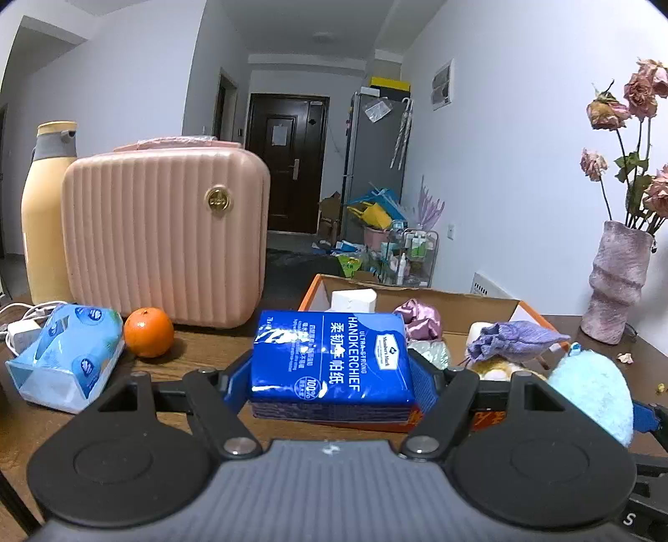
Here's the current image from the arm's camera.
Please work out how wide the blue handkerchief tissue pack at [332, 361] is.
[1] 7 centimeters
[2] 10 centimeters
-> 1
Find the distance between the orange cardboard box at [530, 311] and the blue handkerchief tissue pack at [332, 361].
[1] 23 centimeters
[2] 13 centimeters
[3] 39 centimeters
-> 3
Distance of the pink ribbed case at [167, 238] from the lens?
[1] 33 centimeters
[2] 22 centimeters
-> 1
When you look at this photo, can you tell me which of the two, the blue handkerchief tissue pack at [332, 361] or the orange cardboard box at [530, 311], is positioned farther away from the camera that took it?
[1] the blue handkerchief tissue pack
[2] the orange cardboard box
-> 2
